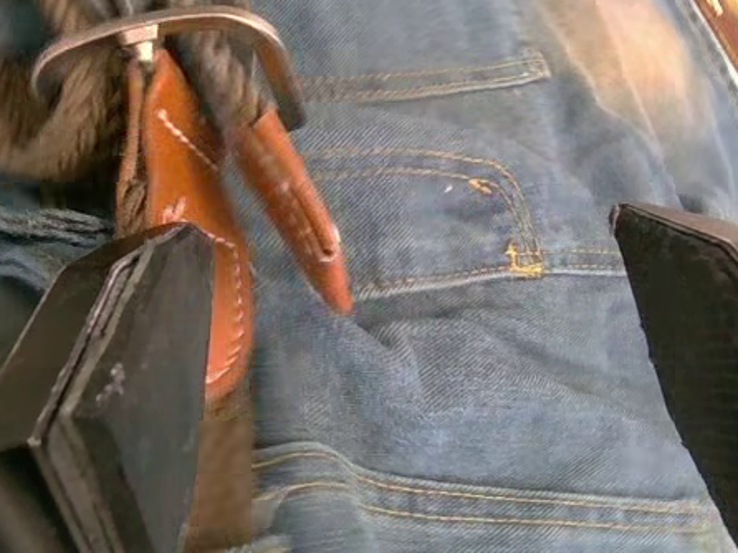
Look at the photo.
Query: Quick check: how far is the buckle near x=161, y=27 from the spot at x=522, y=22?
1: 23cm
2: 12cm
Result: 1
Query: The buckle near x=161, y=27 and the spot at x=411, y=489: which of them is farther from the lens?
1: the spot at x=411, y=489
2: the buckle near x=161, y=27
Result: 1
Query: 3cm — is the spot at x=166, y=522 closer than that to the camera?
1: No
2: Yes
Result: 1
Query: Along the optical axis, what's the offset from the spot at x=709, y=229 to the spot at x=522, y=22?
1: 21cm
2: 46cm
Result: 1
Query: Report the depth value at the spot at x=672, y=139.
1: 34cm
2: 65cm
3: 10cm
4: 18cm
Result: 1
